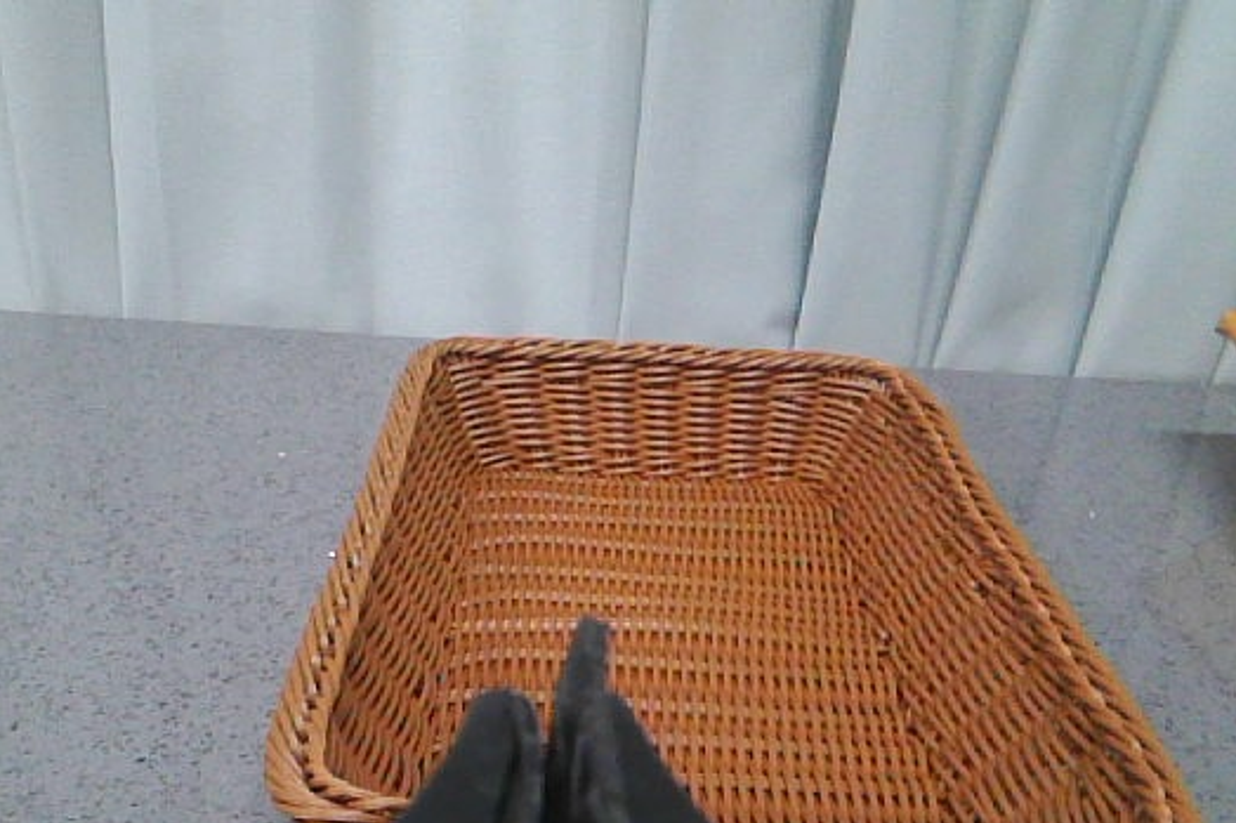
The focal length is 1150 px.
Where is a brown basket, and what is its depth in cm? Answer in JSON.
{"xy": [855, 666], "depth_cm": 43.9}
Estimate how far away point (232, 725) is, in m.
0.404
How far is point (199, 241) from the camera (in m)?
0.714
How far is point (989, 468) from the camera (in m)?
0.630
